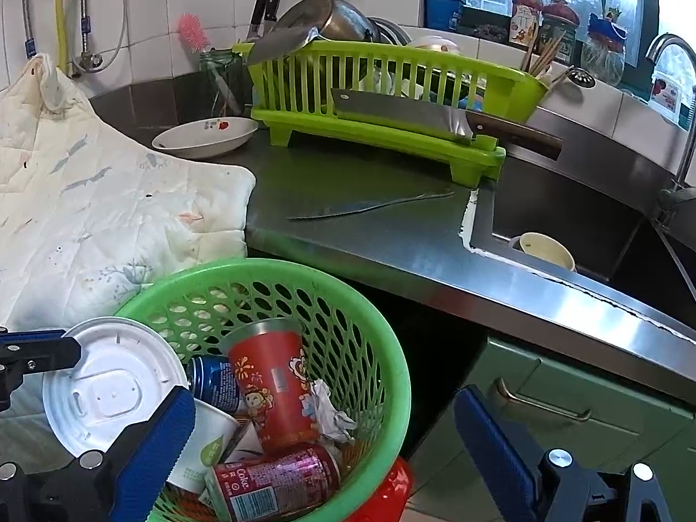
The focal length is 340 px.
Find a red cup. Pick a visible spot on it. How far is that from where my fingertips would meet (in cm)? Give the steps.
Where the fingertips would meet: at (324, 389), depth ~ 12.9 cm
Red cup: at (266, 354), depth ~ 30.3 cm
Forward = object depth - fingertip depth = 30.3 - 12.9 = 17.4 cm
Right of the fingertips ~ -5.1 cm
Down from the fingertips ~ 1.7 cm
Straight-line distance = sqrt(forward**2 + right**2 + down**2) = sqrt(17.4**2 + (-5.1)**2 + 1.7**2) = 18.2 cm
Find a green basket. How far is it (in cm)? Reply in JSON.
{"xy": [352, 349], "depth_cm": 31.6}
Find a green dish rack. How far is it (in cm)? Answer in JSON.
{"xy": [294, 87], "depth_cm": 42.4}
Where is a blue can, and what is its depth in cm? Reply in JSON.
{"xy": [211, 374], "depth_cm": 33.4}
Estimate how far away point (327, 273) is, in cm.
32.8
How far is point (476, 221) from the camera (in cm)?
35.4
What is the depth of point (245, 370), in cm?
30.2
